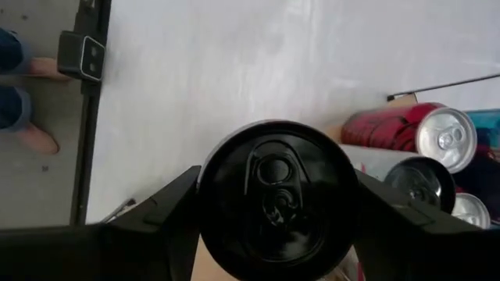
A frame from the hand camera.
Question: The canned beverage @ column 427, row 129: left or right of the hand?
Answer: right

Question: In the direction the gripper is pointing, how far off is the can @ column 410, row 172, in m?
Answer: 0.058

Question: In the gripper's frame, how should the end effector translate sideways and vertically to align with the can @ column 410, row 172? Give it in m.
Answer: right: 0.099 / down: 0.025

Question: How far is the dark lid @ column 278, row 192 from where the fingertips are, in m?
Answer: 0.020

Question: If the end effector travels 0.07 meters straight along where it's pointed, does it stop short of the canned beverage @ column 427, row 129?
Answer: Yes

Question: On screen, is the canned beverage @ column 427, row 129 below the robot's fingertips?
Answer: No

